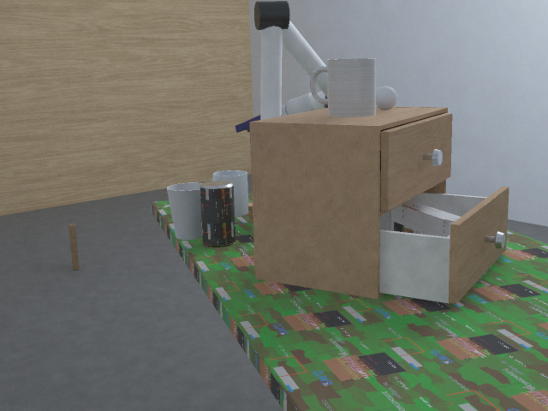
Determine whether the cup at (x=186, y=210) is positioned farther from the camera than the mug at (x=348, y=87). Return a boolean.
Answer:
True
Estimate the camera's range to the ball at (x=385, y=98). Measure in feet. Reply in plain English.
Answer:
Close to 4.1 feet.
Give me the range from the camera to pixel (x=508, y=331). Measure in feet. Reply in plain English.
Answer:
3.0 feet from the camera.
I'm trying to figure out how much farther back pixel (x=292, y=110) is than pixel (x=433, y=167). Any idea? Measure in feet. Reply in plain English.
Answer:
The gap is 2.2 feet.
